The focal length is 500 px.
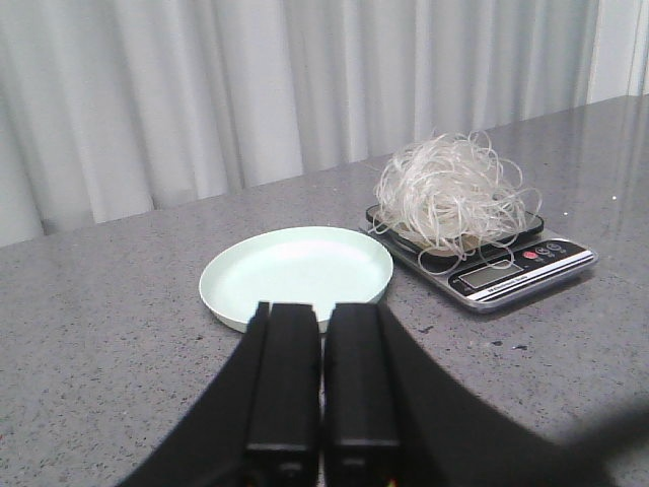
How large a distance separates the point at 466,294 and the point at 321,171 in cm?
44.1

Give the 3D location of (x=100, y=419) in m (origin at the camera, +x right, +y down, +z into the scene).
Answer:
(-0.158, 0.140, 0.353)

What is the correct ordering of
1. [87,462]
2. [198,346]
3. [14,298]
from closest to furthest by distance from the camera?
[87,462], [198,346], [14,298]

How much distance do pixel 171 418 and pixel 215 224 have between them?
336 millimetres

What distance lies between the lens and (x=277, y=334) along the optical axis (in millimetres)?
99

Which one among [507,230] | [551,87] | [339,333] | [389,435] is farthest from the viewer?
[551,87]

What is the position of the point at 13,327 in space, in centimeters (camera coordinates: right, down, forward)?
(-29.5, 10.0, 47.4)

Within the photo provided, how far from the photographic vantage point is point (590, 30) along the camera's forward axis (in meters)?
1.00

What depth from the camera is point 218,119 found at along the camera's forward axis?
75.7 cm

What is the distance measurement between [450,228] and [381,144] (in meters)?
0.46

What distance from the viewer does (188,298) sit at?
490 mm

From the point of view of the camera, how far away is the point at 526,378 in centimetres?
34.7

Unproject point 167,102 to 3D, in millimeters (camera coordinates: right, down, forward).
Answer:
(-223, -167, 708)

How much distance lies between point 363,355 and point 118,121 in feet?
2.17

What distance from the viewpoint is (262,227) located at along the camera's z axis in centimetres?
63.2

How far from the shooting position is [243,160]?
0.80m

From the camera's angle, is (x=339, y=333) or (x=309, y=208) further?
(x=309, y=208)

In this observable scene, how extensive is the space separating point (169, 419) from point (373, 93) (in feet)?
2.12

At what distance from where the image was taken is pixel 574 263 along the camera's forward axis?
442mm

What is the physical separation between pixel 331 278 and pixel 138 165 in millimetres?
373

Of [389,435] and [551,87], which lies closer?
[389,435]

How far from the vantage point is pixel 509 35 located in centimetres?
91.2

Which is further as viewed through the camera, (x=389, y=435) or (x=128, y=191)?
(x=128, y=191)
